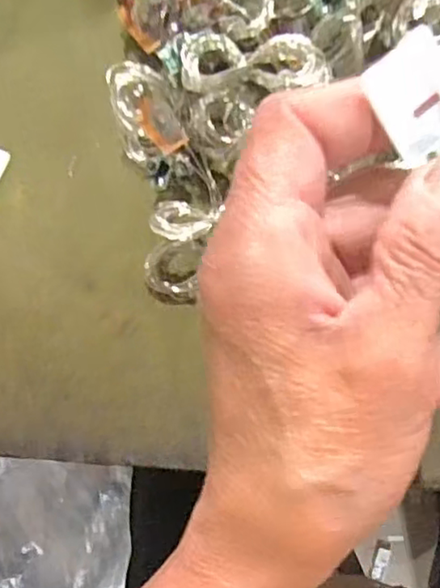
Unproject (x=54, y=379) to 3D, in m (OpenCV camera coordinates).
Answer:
(-0.062, 0.033, 0.233)

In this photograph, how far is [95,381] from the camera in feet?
0.756

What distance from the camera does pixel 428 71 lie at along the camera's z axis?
162 millimetres

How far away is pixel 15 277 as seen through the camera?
24.6 centimetres

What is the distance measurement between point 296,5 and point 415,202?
101 mm

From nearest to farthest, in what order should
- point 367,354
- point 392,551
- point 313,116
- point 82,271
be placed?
point 367,354
point 313,116
point 82,271
point 392,551

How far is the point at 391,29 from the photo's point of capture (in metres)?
0.218

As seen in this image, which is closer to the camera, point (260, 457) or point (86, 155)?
point (260, 457)

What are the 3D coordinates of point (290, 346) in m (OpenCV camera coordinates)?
(0.017, 0.013, 0.146)

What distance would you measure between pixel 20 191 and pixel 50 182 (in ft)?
0.042

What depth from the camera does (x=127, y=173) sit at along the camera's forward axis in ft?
0.814

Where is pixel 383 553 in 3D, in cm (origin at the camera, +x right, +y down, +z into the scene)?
(23.6, 37.2, 82.7)

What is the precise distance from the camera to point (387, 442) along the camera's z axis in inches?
5.45

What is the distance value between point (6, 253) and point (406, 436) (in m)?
0.174

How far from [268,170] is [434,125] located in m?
0.047

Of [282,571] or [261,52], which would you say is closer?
[282,571]

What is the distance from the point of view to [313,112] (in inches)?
6.37

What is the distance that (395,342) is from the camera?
0.461ft

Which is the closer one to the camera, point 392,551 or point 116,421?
point 116,421

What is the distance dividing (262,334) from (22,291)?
0.131 metres

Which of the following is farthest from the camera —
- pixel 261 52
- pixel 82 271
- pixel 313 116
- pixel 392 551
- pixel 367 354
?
pixel 392 551

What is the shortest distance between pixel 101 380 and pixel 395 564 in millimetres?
738

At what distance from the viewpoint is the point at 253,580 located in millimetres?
147
